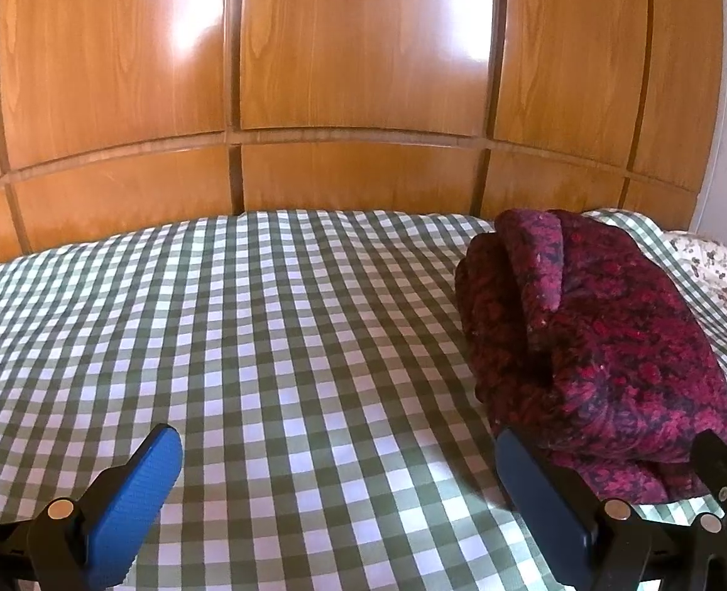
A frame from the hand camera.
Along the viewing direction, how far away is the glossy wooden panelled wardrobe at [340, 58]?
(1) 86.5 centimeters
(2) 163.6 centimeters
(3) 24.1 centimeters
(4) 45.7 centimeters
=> 4
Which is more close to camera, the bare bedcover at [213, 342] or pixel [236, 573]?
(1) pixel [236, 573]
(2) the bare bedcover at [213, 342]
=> 1
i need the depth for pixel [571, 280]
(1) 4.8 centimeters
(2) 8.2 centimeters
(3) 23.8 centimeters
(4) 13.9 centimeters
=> 3
